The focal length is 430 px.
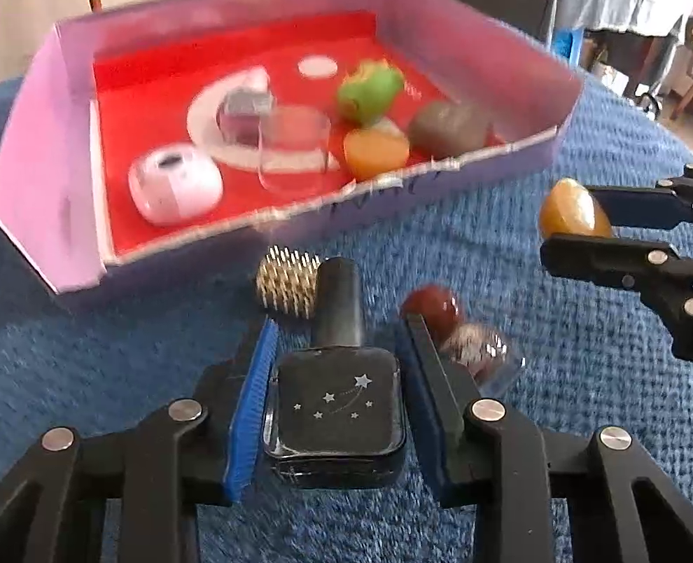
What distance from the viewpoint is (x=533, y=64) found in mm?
248

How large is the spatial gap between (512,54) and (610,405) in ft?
0.778

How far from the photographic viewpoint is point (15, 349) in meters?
0.150

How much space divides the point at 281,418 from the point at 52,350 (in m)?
0.123

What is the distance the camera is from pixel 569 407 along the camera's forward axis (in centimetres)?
16.4

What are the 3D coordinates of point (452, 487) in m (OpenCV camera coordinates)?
(0.019, 0.037, 0.069)

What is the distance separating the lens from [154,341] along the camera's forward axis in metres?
0.166

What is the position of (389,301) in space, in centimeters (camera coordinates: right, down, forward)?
(1.9, 0.9, 19.1)

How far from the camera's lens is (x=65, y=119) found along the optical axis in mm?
236

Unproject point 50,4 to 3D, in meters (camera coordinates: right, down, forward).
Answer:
(-0.886, -0.780, 0.853)

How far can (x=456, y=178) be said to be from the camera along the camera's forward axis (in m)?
0.212

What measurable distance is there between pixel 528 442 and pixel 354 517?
8.8 cm

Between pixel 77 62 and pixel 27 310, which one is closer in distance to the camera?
pixel 27 310

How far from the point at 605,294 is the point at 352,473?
0.177m

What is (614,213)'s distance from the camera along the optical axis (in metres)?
0.166

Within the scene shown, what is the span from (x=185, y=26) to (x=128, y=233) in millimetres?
189

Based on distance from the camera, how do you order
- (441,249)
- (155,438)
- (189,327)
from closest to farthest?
1. (155,438)
2. (189,327)
3. (441,249)

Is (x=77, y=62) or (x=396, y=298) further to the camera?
(x=77, y=62)

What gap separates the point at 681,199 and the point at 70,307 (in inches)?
10.76

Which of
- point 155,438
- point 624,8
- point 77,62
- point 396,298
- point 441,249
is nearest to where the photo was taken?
point 155,438

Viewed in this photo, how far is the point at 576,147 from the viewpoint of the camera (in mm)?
290

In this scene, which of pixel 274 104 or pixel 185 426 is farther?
pixel 274 104

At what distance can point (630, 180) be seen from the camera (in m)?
0.271
